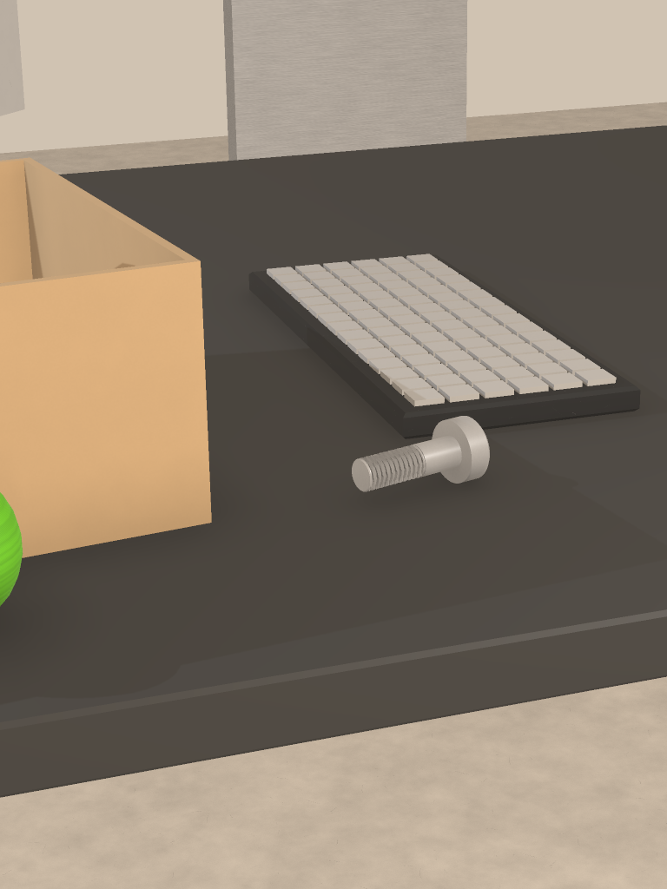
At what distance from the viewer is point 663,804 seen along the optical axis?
1.878 m

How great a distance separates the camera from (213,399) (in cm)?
97.6

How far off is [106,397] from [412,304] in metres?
0.350

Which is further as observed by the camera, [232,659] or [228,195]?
[228,195]

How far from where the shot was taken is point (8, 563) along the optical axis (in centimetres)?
69.2

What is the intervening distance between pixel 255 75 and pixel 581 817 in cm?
114.4

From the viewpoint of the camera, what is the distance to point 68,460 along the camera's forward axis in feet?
2.544

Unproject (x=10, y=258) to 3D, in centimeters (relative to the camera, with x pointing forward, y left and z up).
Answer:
(100.3, 17.8, 10.3)

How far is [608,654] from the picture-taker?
71.7 centimetres

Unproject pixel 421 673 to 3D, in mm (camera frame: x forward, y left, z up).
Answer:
(691, -33, -87)

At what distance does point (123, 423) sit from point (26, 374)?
0.162 ft

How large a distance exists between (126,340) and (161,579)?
0.102 m

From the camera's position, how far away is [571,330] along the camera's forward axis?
108.8cm

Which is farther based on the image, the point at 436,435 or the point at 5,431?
the point at 436,435

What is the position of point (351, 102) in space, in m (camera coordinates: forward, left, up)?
(2.544, -0.025, 0.477)

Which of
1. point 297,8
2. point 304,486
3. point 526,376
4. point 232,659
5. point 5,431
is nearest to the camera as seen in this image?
point 232,659

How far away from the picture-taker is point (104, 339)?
2.512 feet

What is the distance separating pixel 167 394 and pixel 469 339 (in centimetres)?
27.6

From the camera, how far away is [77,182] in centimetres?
151.7

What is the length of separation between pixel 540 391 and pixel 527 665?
0.846 ft

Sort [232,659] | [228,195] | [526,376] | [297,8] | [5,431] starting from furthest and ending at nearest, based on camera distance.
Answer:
[297,8] > [228,195] > [526,376] > [5,431] > [232,659]

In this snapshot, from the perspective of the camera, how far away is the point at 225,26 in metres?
2.489

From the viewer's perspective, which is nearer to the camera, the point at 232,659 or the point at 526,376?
the point at 232,659
